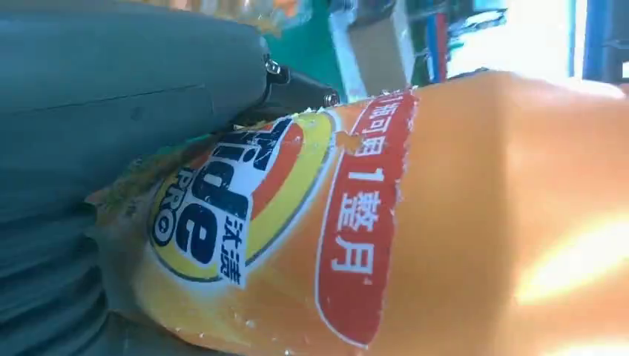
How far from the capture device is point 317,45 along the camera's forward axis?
2.033 feet

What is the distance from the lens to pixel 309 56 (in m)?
0.595
